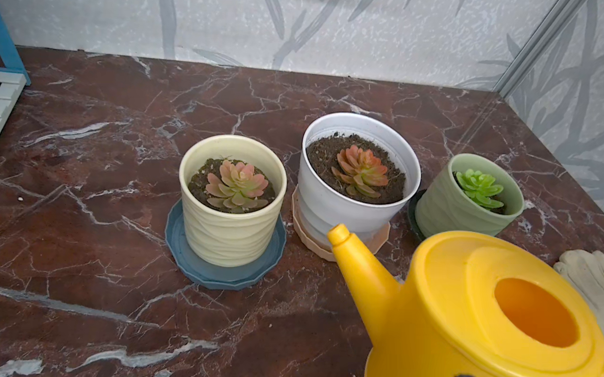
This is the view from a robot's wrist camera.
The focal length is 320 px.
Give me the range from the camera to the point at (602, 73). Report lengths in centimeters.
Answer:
approx. 68.5 cm
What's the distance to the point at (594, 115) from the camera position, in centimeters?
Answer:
approx. 69.5 cm
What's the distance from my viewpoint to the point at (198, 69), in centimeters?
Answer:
approx. 57.6 cm
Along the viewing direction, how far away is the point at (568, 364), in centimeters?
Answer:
approx. 14.2 cm
